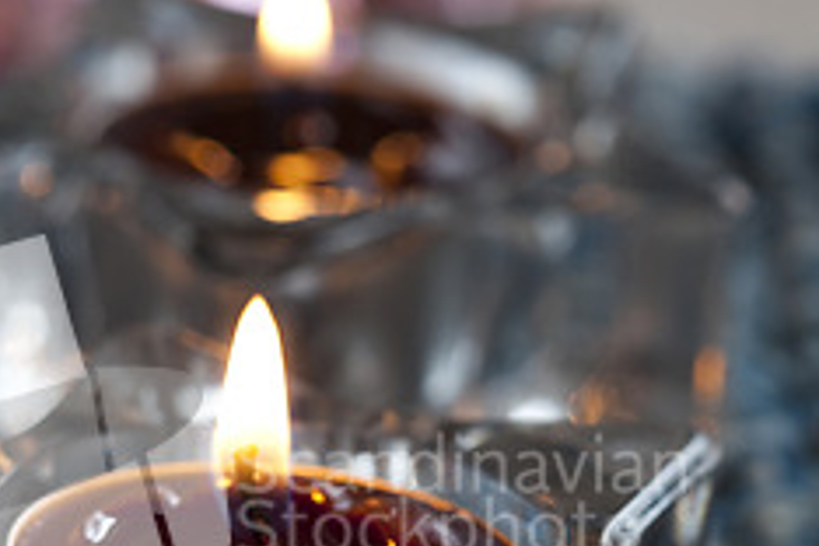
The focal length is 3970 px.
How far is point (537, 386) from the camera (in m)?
0.393
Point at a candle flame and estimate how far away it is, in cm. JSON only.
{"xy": [253, 404], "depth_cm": 30.2}
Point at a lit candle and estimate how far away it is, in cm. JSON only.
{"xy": [271, 537], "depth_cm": 29.5}
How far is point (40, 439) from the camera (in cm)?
31.3
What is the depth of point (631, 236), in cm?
38.9
